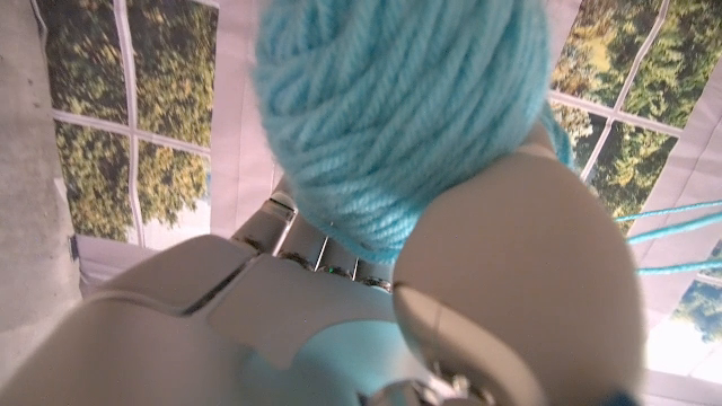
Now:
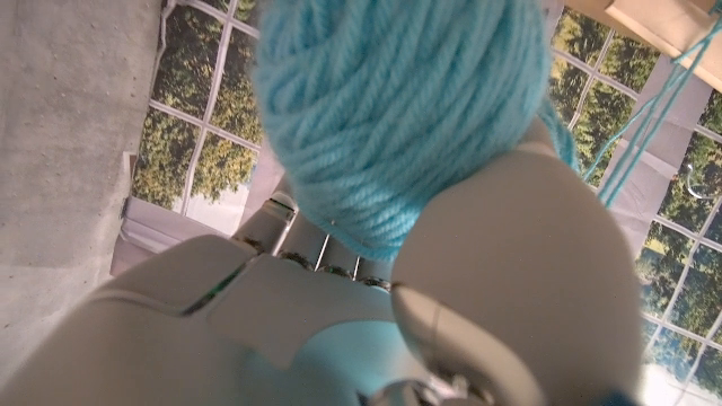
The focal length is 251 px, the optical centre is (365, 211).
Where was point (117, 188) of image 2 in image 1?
[63, 223]
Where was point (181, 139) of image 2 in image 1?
[109, 155]
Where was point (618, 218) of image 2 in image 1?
[715, 168]
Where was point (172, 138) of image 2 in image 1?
[98, 156]
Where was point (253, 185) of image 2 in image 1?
[213, 199]
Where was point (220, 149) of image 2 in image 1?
[160, 160]
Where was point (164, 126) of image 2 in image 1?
[82, 143]
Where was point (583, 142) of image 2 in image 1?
[670, 64]
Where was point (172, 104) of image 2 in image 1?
[81, 111]
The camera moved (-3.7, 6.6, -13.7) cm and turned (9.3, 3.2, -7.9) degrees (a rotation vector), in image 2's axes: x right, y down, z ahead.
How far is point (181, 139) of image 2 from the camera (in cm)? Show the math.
In image 1: (109, 155)
Lens distortion: small
With the camera's turn undone = (109, 155) rotated by (-9.3, -3.2, 7.9) degrees = (96, 158)
Parallax in x = 96 - 181 = -85 px
Pixels from centre = 96 - 365 = -269 px
Depth = (focal length * move right - pixels from centre * move ahead) / parallax = (251 * (-3.7) - (-269) * (-13.7)) / (-85) = (-928.7 - 3685.3) / (-85) = -4614 / (-85) = 54.3 cm
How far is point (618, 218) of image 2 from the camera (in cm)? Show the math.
In image 1: (715, 168)
Lens distortion: small
With the camera's turn undone = (715, 168) rotated by (-9.3, -3.2, 7.9) degrees = (677, 255)
Parallax in x = 677 - 618 = 59 px
Pixels from centre = 677 - 365 = 312 px
Depth = (focal length * move right - pixels from centre * move ahead) / parallax = (251 * (-3.7) - 312 * (-13.7)) / 59 = (-928.7 - (-4274.4)) / 59 = 3345.7 / 59 = 56.7 cm
